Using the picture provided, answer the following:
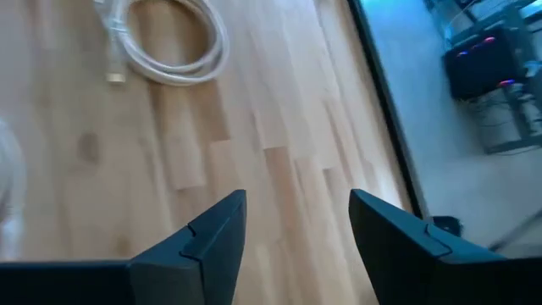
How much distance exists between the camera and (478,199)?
2.321 metres

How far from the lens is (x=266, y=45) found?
0.424 m

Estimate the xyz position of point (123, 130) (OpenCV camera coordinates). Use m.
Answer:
(-0.164, -0.025, 0.293)

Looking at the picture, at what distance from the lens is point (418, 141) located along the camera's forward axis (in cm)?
208.7

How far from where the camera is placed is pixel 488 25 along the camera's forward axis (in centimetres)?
237.0

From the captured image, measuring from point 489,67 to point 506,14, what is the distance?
45.1cm

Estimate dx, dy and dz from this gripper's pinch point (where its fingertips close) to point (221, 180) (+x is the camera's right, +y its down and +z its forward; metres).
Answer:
(-0.077, 0.014, 0.226)

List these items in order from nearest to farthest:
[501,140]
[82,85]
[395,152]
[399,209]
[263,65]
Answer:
[399,209] → [82,85] → [263,65] → [395,152] → [501,140]

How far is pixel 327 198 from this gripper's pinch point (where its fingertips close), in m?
0.312

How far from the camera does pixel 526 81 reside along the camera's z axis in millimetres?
2172

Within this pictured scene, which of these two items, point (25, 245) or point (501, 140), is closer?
point (25, 245)

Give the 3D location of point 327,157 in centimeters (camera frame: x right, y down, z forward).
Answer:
(8.1, 0.6, 43.0)

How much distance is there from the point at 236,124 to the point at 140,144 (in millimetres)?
120

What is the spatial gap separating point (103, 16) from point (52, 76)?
0.093m

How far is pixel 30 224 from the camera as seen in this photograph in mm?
237

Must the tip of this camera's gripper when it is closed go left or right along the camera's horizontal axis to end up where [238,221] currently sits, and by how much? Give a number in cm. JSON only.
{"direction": "left", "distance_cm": 2.3}

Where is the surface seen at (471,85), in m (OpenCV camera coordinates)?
(1.699, -0.584, 2.357)

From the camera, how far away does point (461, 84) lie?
2420 mm

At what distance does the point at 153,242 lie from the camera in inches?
11.08

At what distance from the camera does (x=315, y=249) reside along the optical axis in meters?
0.378

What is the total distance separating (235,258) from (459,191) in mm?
2619

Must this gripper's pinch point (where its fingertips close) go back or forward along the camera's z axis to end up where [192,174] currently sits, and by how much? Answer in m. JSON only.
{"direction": "forward", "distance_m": 0.210}

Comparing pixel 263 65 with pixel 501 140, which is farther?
pixel 501 140

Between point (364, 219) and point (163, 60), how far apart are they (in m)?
0.325

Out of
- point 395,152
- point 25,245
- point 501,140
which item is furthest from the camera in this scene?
point 501,140

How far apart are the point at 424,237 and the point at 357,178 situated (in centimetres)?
40.1
